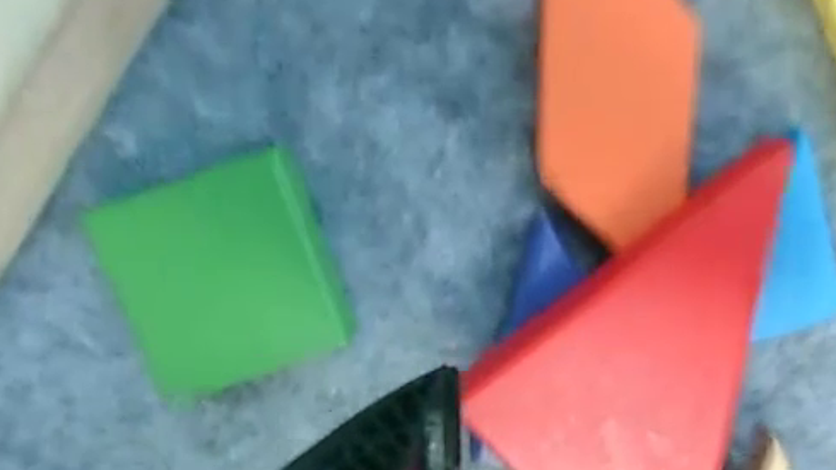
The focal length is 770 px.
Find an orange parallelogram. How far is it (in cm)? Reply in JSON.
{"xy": [612, 94], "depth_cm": 12.3}
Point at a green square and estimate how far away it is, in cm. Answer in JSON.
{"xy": [217, 267], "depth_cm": 12.8}
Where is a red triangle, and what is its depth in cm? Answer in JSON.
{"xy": [641, 385], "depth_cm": 13.0}
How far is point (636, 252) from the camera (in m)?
0.127
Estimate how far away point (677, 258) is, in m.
0.125
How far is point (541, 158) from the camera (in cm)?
12.6
